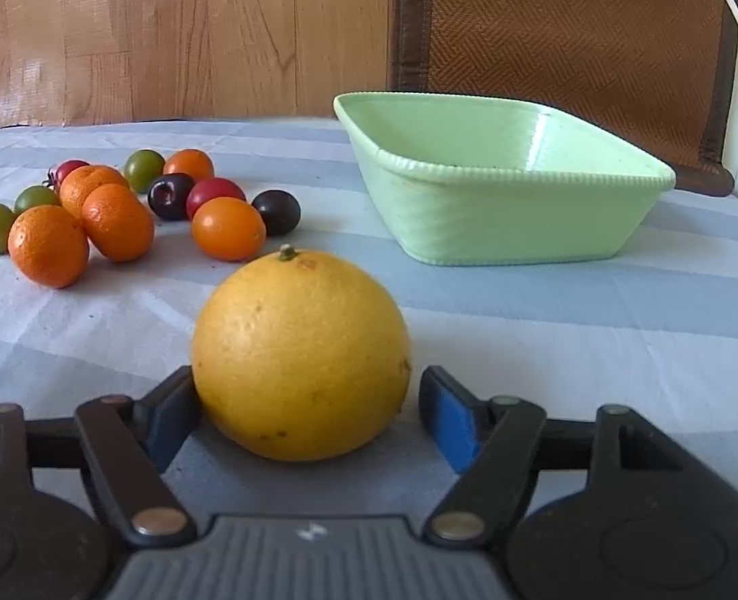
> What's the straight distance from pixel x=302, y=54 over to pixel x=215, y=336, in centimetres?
41.9 cm
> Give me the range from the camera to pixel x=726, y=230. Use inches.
12.5 in
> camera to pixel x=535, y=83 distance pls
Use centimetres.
43.8 cm
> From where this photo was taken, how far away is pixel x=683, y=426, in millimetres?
161 mm
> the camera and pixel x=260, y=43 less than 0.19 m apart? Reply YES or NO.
NO
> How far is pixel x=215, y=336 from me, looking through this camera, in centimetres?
11.1 cm
